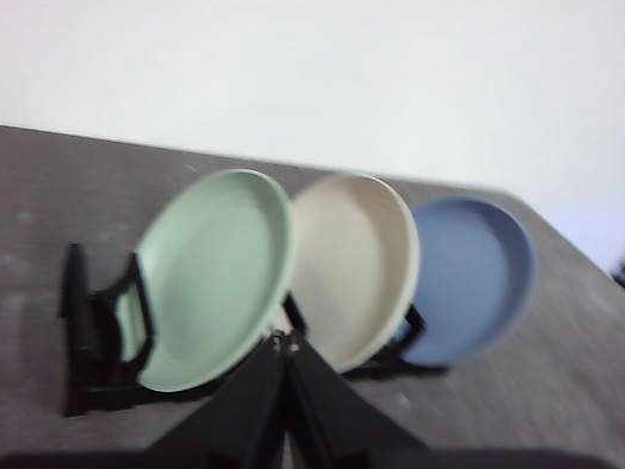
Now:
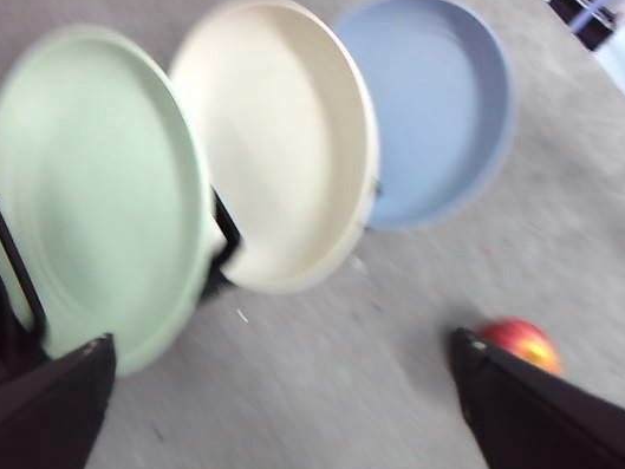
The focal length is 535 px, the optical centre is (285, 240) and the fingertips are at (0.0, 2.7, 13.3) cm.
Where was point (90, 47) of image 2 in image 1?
[231, 181]
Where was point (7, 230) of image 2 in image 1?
[146, 284]
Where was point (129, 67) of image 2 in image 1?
[255, 191]
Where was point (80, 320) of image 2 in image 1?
[167, 365]
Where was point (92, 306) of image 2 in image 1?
[179, 354]
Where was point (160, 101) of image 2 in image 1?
[271, 213]
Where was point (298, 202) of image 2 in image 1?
[353, 314]
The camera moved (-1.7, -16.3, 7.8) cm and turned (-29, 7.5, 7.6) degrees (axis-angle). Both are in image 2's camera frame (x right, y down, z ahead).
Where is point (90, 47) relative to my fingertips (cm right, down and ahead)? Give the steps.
Same point in image 1: (231, 181)
Lens distortion: small
Corrected for the turn = (231, 181) rotated by (29, -7.5, -7.6) degrees = (107, -128)
Parallax in y = -128 - 47 = -175 px
Pixels from centre = -128 - 240 = -368 px
Depth = (focal length * move down - pixels from centre * move ahead) / parallax = (535 * (-16.3) - (-368) * 7.8) / (-175) = (-8720.5 - (-2870.4)) / (-175) = -5850.1 / (-175) = 33.4 cm
Right of the camera ~ -12.1 cm
Down from the camera ~ -11.9 cm
Offset = (right, down, depth) - fingertips = (-12.1, -11.9, 33.4) - (0.0, 2.7, 13.3) = (-12.1, -14.6, 20.1) cm
Between the fingers? no
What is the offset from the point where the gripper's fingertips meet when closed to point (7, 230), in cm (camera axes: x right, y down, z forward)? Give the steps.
Same point in image 1: (146, 284)
Lens distortion: small
Corrected for the turn = (146, 284) rotated by (29, -7.5, -7.6) degrees = (40, 21)
Parallax in y = 21 - 230 = -209 px
Pixels from centre = 21 - 240 = -219 px
Depth = (focal length * move down - pixels from centre * move ahead) / parallax = (535 * (-16.3) - (-219) * 7.8) / (-209) = (-8720.5 - (-1708.2)) / (-209) = -7012.3 / (-209) = 33.6 cm
Right of the camera ~ -17.3 cm
Down from the camera ~ -0.6 cm
Offset = (right, down, depth) - fingertips = (-17.3, -0.6, 33.6) - (0.0, 2.7, 13.3) = (-17.3, -3.3, 20.3) cm
Between the fingers? no
